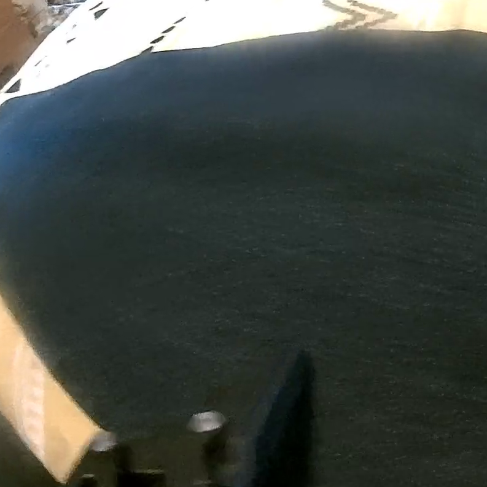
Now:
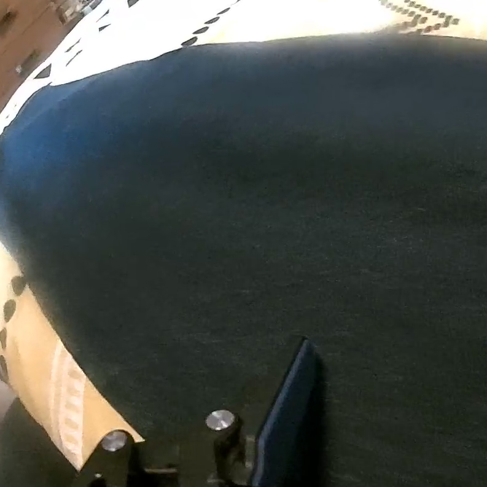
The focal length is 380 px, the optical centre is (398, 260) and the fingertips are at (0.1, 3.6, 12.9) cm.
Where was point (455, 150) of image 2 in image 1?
[395, 133]
